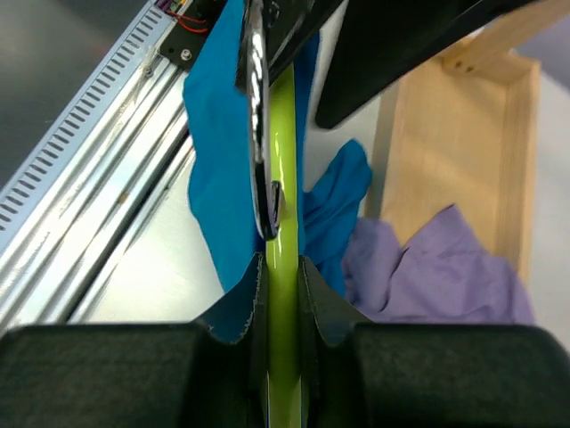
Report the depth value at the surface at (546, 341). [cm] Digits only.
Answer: 3.4
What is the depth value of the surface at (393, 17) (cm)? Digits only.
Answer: 13.1
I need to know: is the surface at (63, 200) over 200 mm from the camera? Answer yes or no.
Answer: yes
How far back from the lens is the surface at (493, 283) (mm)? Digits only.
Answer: 480
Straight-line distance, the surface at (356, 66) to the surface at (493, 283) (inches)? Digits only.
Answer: 17.8
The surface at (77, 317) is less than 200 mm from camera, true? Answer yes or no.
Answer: no
